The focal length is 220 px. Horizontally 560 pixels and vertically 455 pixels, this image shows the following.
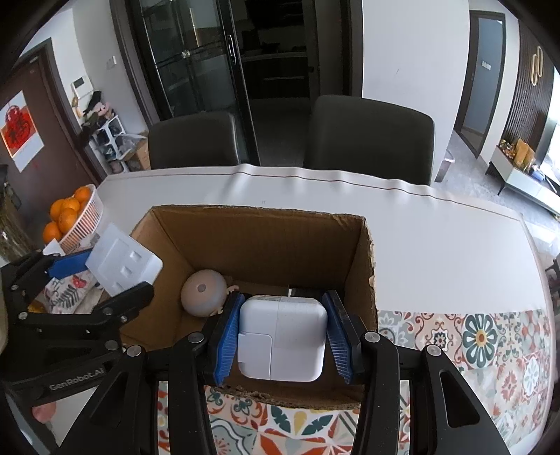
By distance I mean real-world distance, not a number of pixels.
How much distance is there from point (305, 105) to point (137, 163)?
87.72 inches

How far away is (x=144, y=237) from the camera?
0.686 ft

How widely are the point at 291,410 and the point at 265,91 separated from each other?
3406 mm

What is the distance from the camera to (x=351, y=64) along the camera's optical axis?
2.610 ft

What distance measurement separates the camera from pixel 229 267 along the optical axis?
0.924ft

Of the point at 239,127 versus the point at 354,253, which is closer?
the point at 354,253

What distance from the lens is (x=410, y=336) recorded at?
23.9 cm

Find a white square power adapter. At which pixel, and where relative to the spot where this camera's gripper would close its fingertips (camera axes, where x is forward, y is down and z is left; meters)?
[281, 336], offset (-0.036, 0.007, 0.002)

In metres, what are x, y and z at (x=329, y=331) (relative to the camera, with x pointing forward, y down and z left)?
(0.098, 0.045, -0.023)

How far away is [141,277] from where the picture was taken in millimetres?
127

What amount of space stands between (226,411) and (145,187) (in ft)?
1.918

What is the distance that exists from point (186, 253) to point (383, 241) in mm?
308

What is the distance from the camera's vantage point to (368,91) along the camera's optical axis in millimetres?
886

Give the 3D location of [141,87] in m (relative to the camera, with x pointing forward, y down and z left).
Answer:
(1.038, -1.154, 1.063)

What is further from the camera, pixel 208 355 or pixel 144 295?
pixel 144 295

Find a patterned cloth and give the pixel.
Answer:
(472, 336)

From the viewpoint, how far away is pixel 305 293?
255mm

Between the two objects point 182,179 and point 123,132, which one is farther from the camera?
point 123,132

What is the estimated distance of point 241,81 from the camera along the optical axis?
1.068 meters

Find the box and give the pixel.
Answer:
(360, 265)
